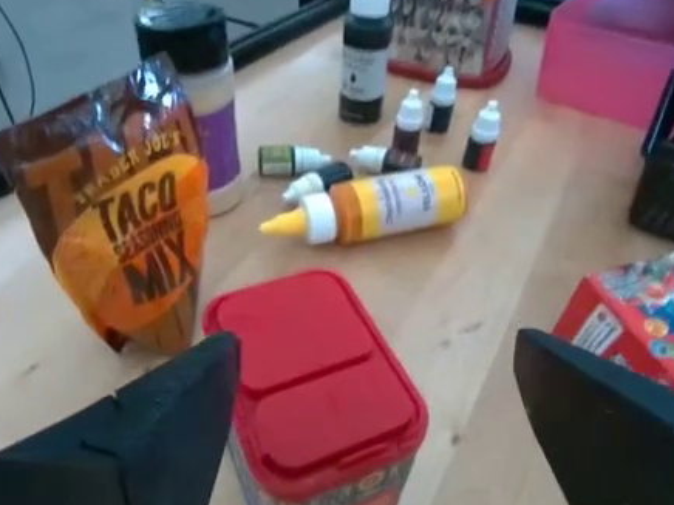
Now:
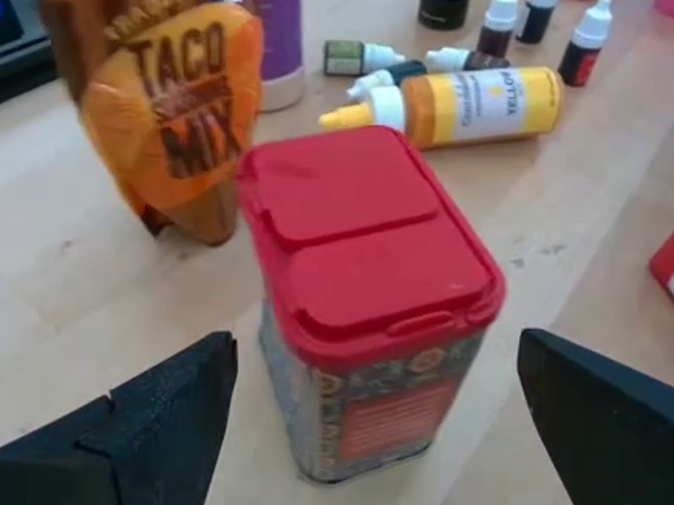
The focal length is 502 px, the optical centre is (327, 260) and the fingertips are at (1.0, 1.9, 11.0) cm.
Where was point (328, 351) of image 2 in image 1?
[290, 489]
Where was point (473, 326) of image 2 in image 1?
[406, 451]
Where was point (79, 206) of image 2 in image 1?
[41, 326]
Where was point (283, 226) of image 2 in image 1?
[251, 375]
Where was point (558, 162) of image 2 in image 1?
[470, 245]
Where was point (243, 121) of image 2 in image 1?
[194, 245]
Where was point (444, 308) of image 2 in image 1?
[381, 440]
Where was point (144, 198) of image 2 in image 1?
[108, 323]
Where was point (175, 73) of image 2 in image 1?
[134, 218]
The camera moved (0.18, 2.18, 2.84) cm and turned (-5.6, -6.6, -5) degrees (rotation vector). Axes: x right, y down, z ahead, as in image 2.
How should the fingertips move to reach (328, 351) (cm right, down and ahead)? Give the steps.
Same point in image 1: (290, 489)
Lens distortion: small
With the camera's turn undone = (290, 489) rotated by (5.6, 6.6, 5) degrees = (331, 430)
Disparity in y = 430 − 351 = 79 px
Pixels from centre = 430 − 260 = 170 px
Depth = (focal length × move down − pixels from centre × move ahead) / disparity = (502 × 2.18 − 170 × 2.84) / 79 = (1094.36 − 482.8) / 79 = 611.56 / 79 = 7.7 cm
Right of the camera = (x − centre x) × depth / focal length = (328 − 327) × 7.7 / 502 = 0.0 cm
Down from the camera = (y − centre y) × depth / focal length = (351 − 260) × 7.7 / 502 = 1.4 cm
From the fingertips = (right, down, depth) − fingertips = (0.0, 1.4, 7.7) − (1.0, 1.9, 11.0) = (-1.0, -0.5, -3.3) cm
Between the fingers? maybe
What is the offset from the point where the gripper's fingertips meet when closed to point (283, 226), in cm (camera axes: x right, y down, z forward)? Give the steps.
Same point in image 1: (251, 375)
Lens distortion: small
With the camera's turn undone = (251, 375) rotated by (5.6, 6.6, 5) degrees = (303, 319)
Disparity in y = 319 − 226 = 93 px
Pixels from centre = 319 − 260 = 59 px
Depth = (focal length × move down − pixels from centre × move ahead) / disparity = (502 × 2.18 − 59 × 2.84) / 93 = (1094.36 − 167.56) / 93 = 926.8 / 93 = 10.0 cm
Right of the camera = (x − centre x) × depth / focal length = (283 − 327) × 10.0 / 502 = -0.9 cm
Down from the camera = (y − centre y) × depth / focal length = (226 − 260) × 10.0 / 502 = -0.7 cm
From the fingertips = (right, down, depth) − fingertips = (-0.9, -0.7, 10.0) − (1.0, 1.9, 11.0) = (-1.9, -2.6, -1.0) cm
Between the fingers? no
